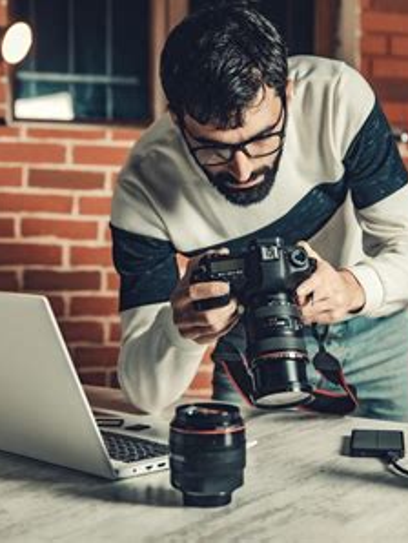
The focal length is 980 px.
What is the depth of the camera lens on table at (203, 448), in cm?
102.2
